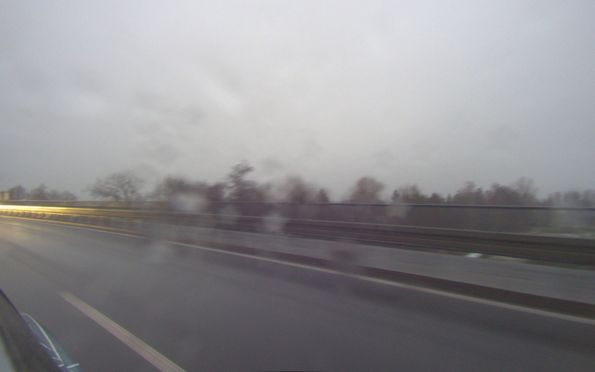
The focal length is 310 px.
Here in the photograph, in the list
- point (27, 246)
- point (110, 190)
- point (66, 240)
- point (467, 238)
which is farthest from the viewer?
point (110, 190)

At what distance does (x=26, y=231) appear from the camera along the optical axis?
506 inches

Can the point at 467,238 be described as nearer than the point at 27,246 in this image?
Yes

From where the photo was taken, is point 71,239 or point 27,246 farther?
point 71,239

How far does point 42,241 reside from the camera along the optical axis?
966cm

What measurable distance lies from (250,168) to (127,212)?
999 inches

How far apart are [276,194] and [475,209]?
2920cm

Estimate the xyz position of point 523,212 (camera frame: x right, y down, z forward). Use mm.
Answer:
(3990, 469, 5344)

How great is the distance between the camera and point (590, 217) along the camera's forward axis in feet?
15.8

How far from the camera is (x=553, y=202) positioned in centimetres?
514

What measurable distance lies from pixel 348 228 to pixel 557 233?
10.5ft

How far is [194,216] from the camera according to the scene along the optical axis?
9.84 metres

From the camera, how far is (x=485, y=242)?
4662 mm

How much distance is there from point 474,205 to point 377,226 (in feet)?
6.27

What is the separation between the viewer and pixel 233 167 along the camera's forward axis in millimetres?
37507

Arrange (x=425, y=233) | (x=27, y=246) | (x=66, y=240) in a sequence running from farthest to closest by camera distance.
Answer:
(x=66, y=240), (x=27, y=246), (x=425, y=233)

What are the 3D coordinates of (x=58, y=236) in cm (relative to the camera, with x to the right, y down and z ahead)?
(-811, 173, 1072)

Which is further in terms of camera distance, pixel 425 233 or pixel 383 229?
pixel 383 229

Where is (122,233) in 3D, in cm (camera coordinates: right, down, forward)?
(-595, 165, 1080)

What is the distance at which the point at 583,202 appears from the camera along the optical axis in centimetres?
484

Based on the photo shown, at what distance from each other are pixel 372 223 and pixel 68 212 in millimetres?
17573

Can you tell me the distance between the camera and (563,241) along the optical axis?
162 inches

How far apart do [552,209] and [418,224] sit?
2158 mm
